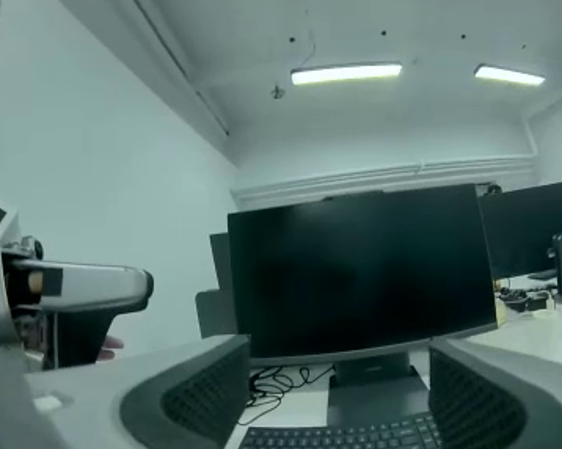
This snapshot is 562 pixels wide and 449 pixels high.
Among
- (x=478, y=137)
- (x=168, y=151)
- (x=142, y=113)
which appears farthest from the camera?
(x=478, y=137)

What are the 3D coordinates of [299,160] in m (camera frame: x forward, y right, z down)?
(3.544, 0.257, -0.967)

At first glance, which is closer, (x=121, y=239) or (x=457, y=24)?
(x=121, y=239)

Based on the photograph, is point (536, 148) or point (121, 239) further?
point (536, 148)

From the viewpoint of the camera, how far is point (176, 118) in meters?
2.168

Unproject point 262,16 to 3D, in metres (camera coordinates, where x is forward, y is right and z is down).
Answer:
(2.032, -0.286, -2.141)

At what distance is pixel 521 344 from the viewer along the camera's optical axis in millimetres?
378

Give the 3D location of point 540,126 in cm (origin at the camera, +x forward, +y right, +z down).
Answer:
(237.2, 431.8, -173.8)

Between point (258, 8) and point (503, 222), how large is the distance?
277.0cm

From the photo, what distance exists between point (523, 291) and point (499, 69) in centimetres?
277.0

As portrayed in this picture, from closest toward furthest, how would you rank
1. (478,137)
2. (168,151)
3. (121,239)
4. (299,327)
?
(299,327) < (121,239) < (168,151) < (478,137)

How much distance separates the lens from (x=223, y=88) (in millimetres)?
3075

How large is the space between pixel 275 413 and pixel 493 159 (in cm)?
423.9

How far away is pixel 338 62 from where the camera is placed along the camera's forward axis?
2608 mm

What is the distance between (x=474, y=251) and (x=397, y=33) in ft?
9.857

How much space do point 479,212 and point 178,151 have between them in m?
2.330

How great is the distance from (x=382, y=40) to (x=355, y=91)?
926mm

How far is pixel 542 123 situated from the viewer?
7.624ft

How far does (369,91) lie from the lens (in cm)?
308.3

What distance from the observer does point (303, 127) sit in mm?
3585

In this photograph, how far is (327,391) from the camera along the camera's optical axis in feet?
1.560

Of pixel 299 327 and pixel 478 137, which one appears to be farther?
pixel 478 137

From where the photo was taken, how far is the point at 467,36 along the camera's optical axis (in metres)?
1.877
